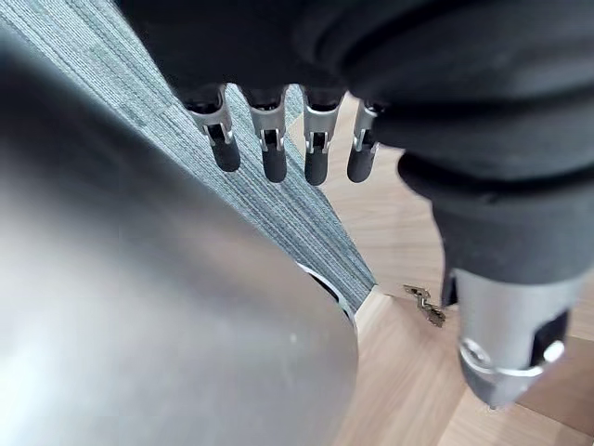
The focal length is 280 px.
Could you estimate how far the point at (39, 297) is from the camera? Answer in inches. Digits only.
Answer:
1.8
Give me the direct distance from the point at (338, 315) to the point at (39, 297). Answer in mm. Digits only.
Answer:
90
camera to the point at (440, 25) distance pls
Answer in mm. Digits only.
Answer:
37
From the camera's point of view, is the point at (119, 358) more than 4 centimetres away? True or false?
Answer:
True
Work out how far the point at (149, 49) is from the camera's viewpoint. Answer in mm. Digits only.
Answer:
65
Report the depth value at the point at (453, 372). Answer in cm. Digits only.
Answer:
68.0
